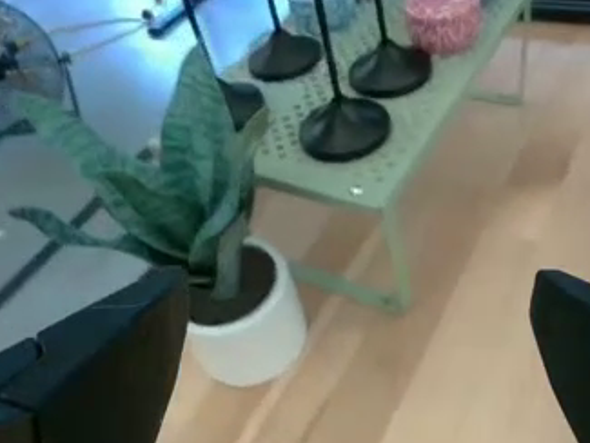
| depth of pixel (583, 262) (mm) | 475 |
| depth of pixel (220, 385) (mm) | 472 |
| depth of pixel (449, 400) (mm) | 422 |
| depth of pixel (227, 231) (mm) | 361 |
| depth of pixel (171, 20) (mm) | 3010 |
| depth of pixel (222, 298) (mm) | 425 |
